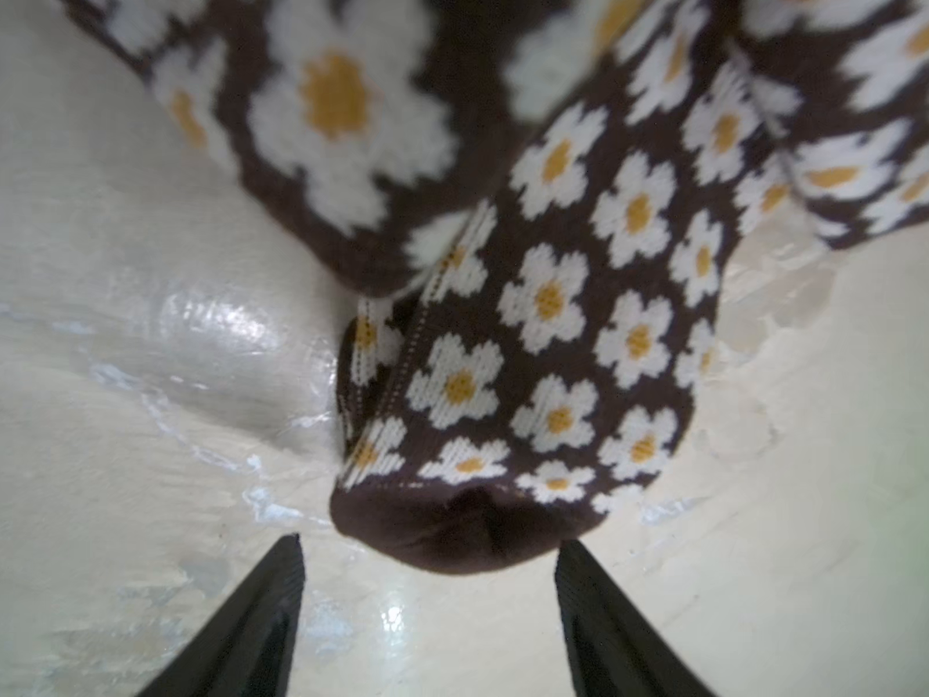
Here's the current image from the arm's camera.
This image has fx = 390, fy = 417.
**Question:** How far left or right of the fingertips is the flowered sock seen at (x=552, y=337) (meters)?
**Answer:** Approximately 0.023 m right.

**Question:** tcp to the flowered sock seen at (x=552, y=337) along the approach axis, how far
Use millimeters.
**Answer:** That'd be 12 mm.

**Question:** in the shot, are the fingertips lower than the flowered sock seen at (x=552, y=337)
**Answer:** Yes.

